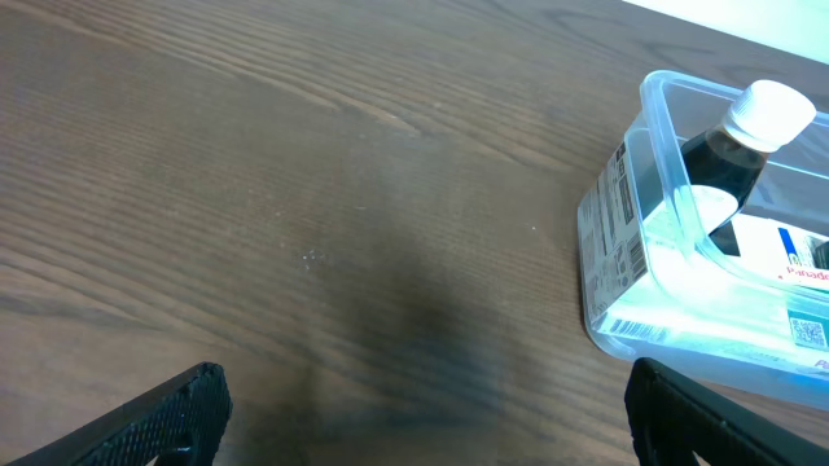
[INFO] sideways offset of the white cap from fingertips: Right 162 millimetres
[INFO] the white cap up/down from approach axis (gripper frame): Up 39 millimetres
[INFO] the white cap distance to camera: 190 millimetres
